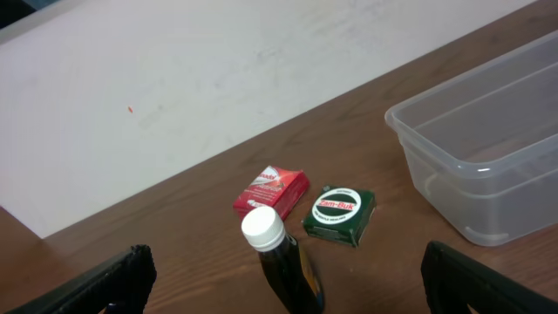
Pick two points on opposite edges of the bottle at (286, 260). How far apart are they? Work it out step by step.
Actual size ~ 3.6 cm
Opposite edges: (264, 273), (303, 252)
Size in pixels = sqrt((303 - 264)**2 + (273 - 252)**2) = 44 px
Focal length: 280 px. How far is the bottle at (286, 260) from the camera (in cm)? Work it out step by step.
Depth = focal length * actual size / size in pixels = 280 * 3.6 / 44 = 22.9 cm
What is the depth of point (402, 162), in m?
0.38
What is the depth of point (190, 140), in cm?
63.1
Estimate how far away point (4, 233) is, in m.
0.62
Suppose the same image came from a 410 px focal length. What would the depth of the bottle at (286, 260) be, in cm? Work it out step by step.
Depth = focal length * actual size / size in pixels = 410 * 3.6 / 44 = 33.5 cm
